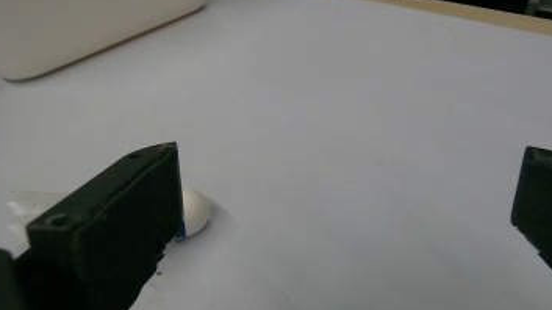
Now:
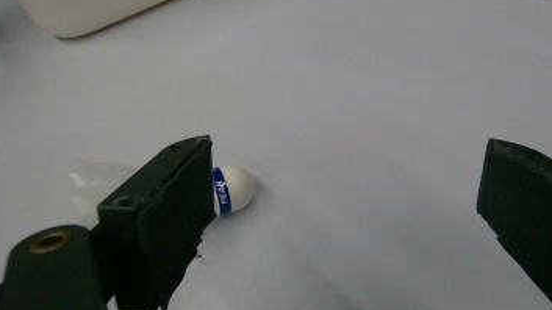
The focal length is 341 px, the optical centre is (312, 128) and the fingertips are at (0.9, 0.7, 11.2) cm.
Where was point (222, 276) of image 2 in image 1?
[175, 301]
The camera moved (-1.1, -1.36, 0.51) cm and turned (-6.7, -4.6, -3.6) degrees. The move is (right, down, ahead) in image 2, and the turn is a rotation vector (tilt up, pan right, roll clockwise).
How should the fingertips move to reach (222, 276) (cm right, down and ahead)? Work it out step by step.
In image 1: (175, 301)
Lens distortion: small
Corrected for the turn = (175, 301) rotated by (6.7, 4.6, 3.6) degrees = (203, 242)
Shift in y = 242 - 276 = -34 px
Pixels from centre = 242 - 128 = 114 px
Depth = (focal length × move down - pixels from centre × move ahead) / shift = (341 × (-1.36) - 114 × 0.51) / (-34) = (-463.76 - 58.14) / (-34) = -521.9 / (-34) = 15.3 cm
Right of the camera = (x - centre x) × depth / focal length = (222 - 312) × 15.3 / 341 = -4.0 cm
Down from the camera = (y - centre y) × depth / focal length = (276 - 128) × 15.3 / 341 = 6.6 cm
Offset = (right, down, depth) - fingertips = (-4.0, 6.6, 15.3) - (0.9, 0.7, 11.2) = (-4.9, 5.9, 4.1) cm
Between the fingers? no
